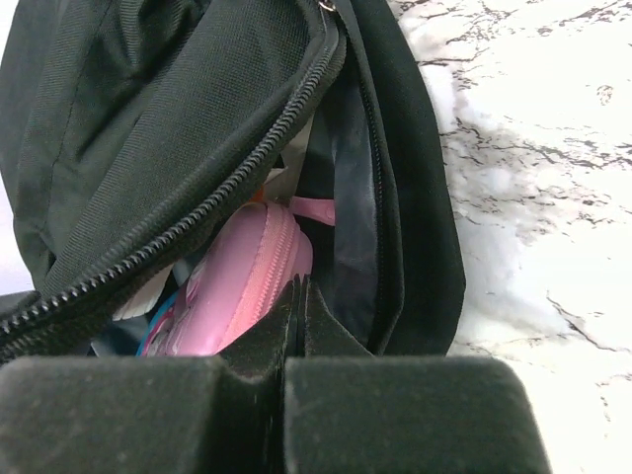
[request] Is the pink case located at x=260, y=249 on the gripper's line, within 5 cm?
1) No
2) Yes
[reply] 2
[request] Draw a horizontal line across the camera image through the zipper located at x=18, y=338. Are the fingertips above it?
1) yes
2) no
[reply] 1
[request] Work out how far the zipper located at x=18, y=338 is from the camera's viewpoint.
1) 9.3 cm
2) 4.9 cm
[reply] 1
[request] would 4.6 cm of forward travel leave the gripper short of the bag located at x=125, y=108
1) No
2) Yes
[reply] 2
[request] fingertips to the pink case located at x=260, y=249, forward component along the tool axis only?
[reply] 1.3 cm.
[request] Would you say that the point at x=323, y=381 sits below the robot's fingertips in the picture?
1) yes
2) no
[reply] 1
